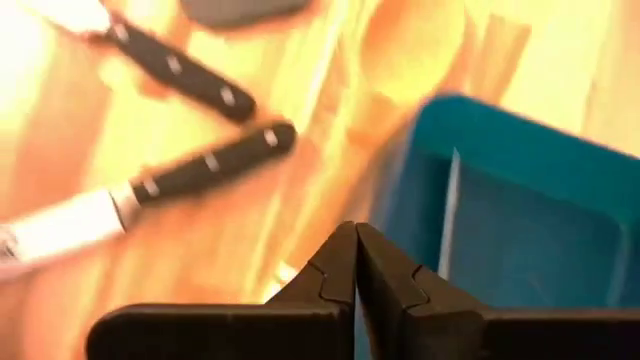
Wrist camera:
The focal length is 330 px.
How long is the black handle located at 223,163 please? Reply in plain English.
Answer:
I'd guess 10.0 centimetres.
Tell me the distance from the viewpoint to the black-handled steel knife located at 85,220. Reply in plain English.
Answer:
Roughly 18.8 centimetres.
Let's figure out how wide the black handle located at 223,163 is. Reply in plain English.
Answer:
Approximately 2.0 centimetres.
What depth does the camera see the black handle located at 223,163 at? Reply in plain English.
Answer:
About 19.0 centimetres.
I want to know how far the black handle located at 223,163 is from the black-handled steel knife located at 85,220. Reply in plain English.
Answer:
About 8.7 centimetres, straight-line.
